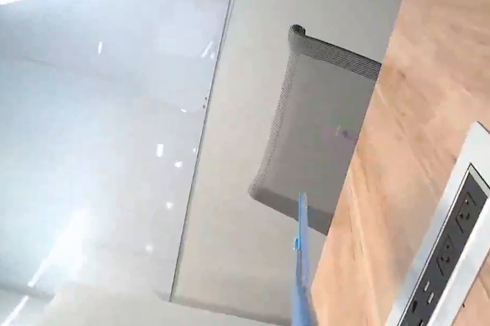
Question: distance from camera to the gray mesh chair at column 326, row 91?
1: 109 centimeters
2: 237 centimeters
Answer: 1

